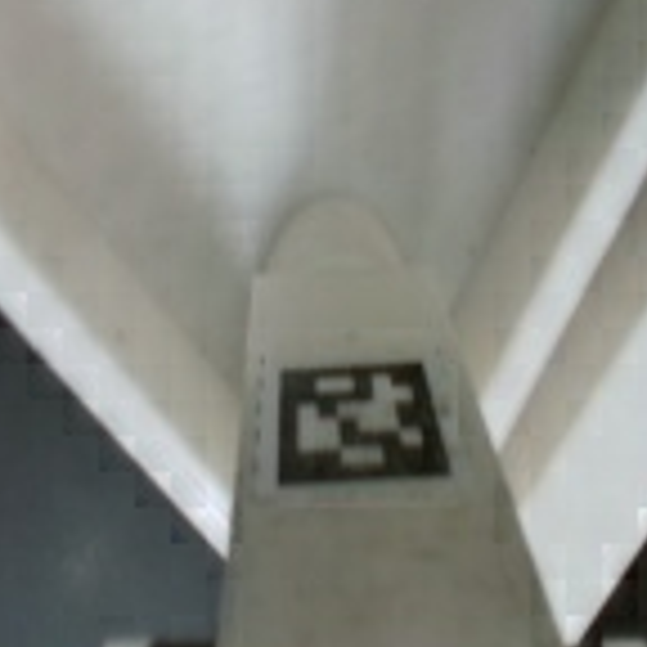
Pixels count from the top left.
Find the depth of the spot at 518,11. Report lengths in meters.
0.140 m.
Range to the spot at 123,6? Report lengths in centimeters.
13.5 cm.
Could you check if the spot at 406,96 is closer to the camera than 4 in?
Nope.
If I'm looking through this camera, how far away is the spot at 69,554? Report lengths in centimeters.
15.9 cm.
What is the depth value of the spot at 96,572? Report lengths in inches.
6.3 in.
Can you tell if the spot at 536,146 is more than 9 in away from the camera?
Nope.
